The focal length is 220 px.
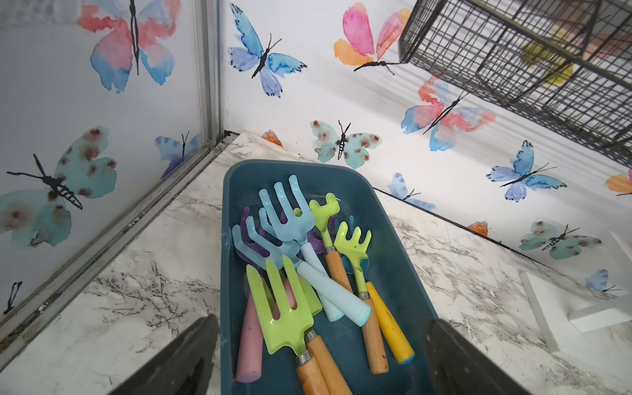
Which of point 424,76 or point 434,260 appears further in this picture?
point 434,260

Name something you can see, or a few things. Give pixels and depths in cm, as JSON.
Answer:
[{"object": "wooden handle", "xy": [326, 363], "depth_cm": 24.7}, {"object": "yellow handle", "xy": [390, 327], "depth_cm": 29.3}, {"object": "storage box", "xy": [393, 273], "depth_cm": 33.4}, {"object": "light blue hand rake", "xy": [290, 219], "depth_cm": 35.3}]

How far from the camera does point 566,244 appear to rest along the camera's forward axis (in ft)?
1.685

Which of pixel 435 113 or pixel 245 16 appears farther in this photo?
pixel 435 113

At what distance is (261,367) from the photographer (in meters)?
0.232

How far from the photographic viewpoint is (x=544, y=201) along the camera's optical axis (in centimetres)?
46.6

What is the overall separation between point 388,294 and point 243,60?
45.0cm

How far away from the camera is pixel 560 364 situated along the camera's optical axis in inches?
14.44

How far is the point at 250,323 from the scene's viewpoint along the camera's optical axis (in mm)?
249

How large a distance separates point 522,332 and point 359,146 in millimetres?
428

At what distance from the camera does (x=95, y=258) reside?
28.3cm

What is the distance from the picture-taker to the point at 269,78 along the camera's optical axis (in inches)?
16.27

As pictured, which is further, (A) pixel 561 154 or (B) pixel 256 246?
(A) pixel 561 154

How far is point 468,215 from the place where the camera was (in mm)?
531

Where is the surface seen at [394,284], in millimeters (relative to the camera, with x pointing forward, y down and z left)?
(330, 116, -113)

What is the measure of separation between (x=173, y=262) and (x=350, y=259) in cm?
24.5

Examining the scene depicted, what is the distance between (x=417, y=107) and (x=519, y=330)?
40.7cm

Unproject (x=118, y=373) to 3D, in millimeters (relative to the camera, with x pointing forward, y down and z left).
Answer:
(211, 153, 192)
